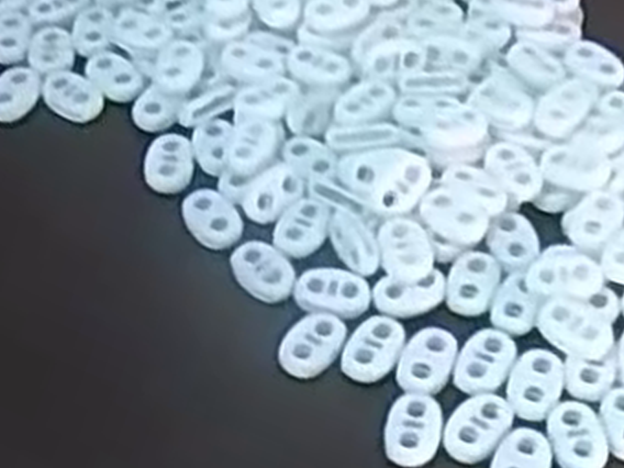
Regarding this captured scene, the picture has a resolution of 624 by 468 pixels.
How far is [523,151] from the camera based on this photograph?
416mm

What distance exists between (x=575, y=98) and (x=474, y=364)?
0.10 meters

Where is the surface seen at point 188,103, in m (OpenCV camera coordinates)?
(-0.040, -0.043, 0.443)

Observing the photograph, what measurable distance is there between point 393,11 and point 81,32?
0.11 m

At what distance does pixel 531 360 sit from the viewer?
0.38 metres

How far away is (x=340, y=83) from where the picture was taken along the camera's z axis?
0.44 metres

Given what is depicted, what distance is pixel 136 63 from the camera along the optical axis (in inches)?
17.99

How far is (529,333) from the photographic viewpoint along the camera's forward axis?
38.1cm

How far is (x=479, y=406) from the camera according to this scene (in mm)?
366

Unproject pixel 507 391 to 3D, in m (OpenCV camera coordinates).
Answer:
(0.055, 0.045, 0.369)

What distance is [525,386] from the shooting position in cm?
36.9

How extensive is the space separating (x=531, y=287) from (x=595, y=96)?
0.08m

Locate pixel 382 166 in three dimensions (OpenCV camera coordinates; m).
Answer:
(0.022, -0.021, 0.415)

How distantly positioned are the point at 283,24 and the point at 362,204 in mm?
82

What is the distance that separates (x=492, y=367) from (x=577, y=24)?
14.2cm

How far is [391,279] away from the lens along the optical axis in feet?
1.29

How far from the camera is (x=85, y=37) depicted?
0.47 m
